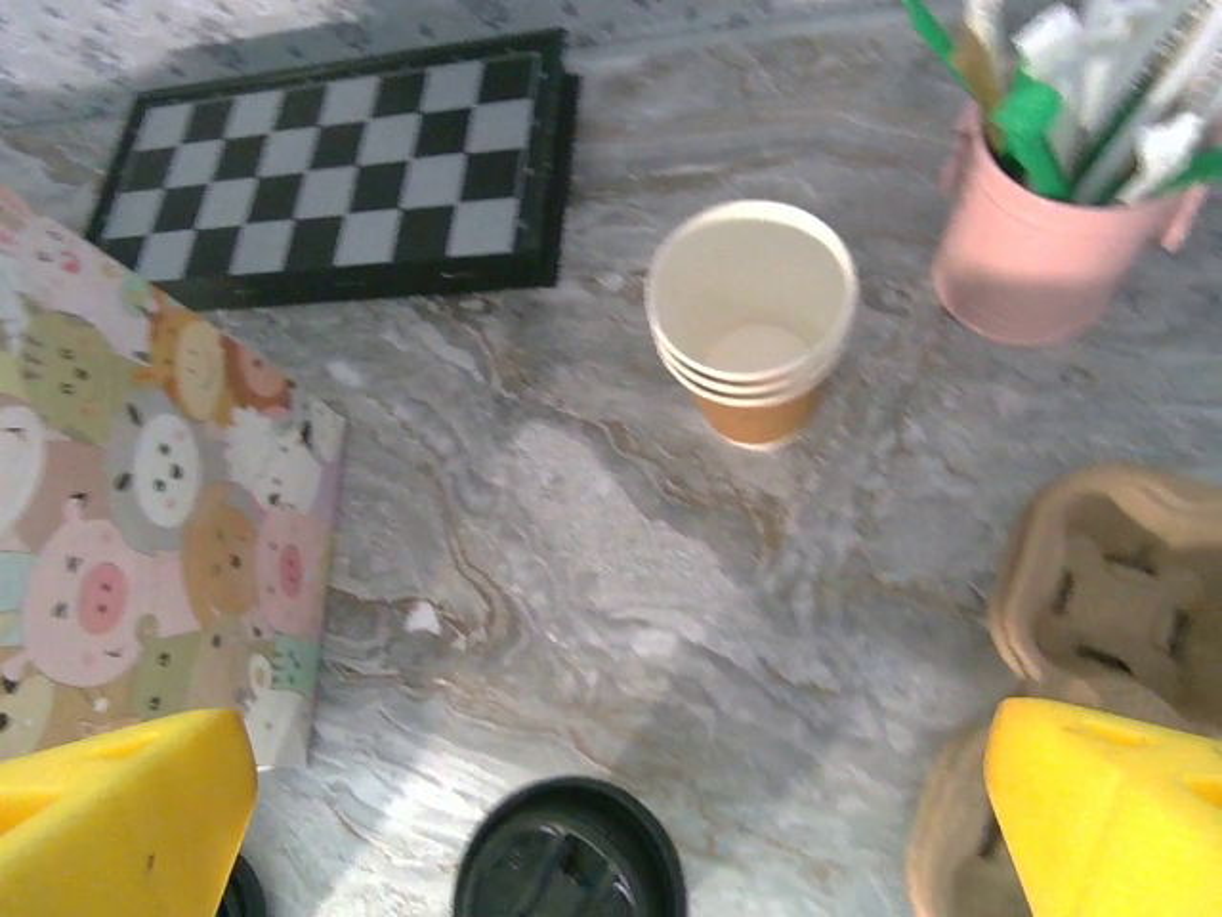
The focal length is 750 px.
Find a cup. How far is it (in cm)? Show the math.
Location: (753, 281)
Edges: (649, 274), (838, 357)
Size in the image = sqrt((838 - 649)**2 + (357 - 274)**2) = 206 px
Actual size ~ 8.9 cm
Depth = focal length * actual size / size in the image = 750 * 8.9 / 206 = 32.4 cm
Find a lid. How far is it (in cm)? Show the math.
Location: (569, 845)
Edges: (468, 847), (673, 847)
Size in the image = 673 - 468 = 205 px
Actual size ~ 7.7 cm
Depth = focal length * actual size / size in the image = 750 * 7.7 / 205 = 28.2 cm
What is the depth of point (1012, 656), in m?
0.31
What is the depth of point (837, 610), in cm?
37.4
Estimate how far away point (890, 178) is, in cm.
45.4
